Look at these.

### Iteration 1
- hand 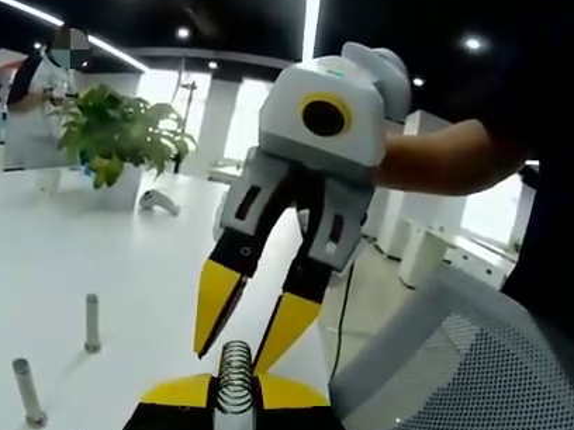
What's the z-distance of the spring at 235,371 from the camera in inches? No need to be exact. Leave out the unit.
4

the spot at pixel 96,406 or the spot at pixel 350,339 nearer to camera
spot at pixel 96,406

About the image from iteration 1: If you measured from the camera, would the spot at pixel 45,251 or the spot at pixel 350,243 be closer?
spot at pixel 350,243

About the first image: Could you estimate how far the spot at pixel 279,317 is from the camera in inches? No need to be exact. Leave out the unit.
5


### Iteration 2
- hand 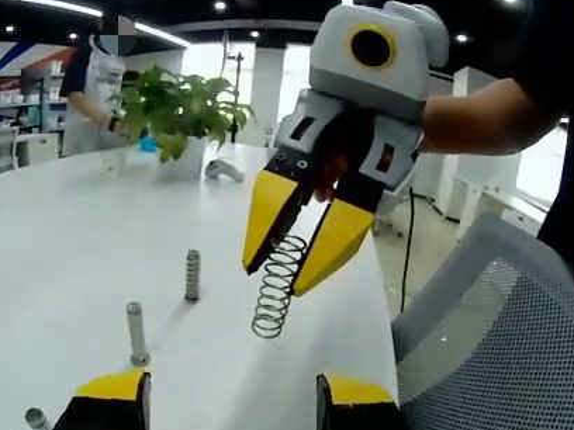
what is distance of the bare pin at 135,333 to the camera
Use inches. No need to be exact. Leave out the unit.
7

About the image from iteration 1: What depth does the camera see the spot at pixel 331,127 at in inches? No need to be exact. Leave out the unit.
6

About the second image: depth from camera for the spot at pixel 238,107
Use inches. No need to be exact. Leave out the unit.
34

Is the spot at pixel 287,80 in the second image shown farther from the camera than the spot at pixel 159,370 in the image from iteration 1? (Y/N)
Y

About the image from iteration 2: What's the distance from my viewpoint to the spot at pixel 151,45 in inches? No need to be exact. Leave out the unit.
194

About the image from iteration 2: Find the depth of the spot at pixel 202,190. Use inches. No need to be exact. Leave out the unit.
28

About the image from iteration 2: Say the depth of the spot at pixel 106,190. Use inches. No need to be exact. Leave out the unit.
25

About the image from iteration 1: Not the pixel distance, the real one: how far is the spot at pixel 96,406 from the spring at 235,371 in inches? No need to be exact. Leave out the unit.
6

